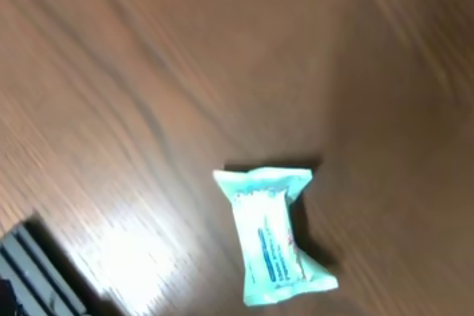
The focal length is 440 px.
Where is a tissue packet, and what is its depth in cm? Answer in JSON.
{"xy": [287, 276], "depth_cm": 37.3}
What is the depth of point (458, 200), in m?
0.41
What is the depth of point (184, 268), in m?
0.42
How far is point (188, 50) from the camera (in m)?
0.42
